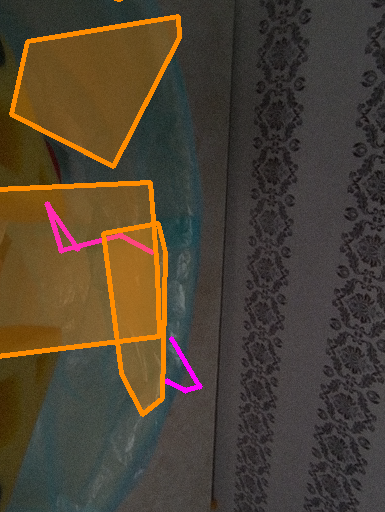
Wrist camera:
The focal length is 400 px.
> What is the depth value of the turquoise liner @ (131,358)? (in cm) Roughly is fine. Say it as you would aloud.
seventeen centimetres
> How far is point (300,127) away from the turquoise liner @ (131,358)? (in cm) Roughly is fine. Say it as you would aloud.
thirty-four centimetres
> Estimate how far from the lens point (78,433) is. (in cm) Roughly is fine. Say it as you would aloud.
sixteen centimetres
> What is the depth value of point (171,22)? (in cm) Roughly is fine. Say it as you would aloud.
forty-two centimetres
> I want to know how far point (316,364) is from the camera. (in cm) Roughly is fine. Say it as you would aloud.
forty-six centimetres
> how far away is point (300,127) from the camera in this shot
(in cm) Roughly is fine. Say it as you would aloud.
forty-two centimetres
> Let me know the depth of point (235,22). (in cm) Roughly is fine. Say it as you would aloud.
forty-seven centimetres
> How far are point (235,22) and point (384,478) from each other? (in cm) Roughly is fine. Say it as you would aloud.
fifty-three centimetres
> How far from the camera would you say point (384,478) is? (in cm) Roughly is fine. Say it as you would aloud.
forty-one centimetres
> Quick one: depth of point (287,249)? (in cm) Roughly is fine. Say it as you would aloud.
forty-six centimetres
